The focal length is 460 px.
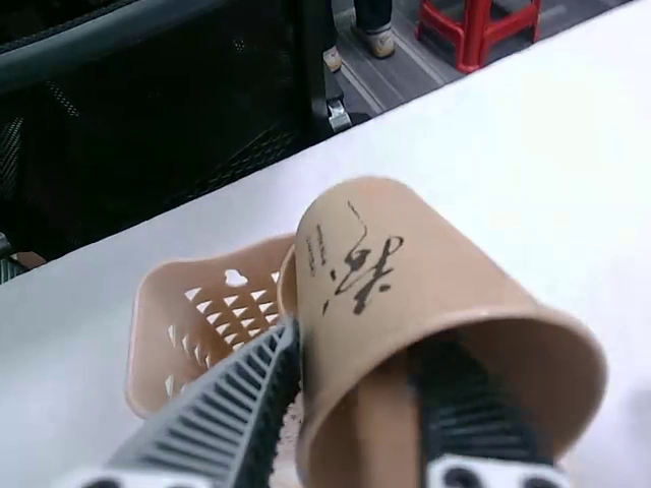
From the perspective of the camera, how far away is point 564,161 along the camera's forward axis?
38.2 cm

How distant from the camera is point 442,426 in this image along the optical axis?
0.09m

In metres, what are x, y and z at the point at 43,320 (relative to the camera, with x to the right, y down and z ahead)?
(-0.246, 0.066, 0.402)

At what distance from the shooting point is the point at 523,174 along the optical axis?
0.38 m

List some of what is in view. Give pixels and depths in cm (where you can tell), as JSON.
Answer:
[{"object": "paper cup", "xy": [407, 285]}, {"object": "basket", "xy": [174, 305], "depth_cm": 24.1}]

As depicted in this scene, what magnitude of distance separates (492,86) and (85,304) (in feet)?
1.38

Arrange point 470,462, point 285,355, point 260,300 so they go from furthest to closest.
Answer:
point 260,300 → point 285,355 → point 470,462

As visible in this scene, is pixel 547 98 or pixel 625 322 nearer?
pixel 625 322

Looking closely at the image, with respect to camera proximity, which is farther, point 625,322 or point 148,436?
point 625,322

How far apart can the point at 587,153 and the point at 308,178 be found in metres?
0.24

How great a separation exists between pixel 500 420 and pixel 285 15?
46.6 centimetres

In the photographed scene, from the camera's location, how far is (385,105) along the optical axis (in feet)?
4.64

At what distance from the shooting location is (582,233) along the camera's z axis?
34.9cm

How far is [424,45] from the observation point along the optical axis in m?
1.53

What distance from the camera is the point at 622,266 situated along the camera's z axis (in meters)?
0.33

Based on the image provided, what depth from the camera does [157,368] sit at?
213 mm

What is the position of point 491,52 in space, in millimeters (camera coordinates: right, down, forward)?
(527, -607, 1456)

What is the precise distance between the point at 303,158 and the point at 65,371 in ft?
0.89
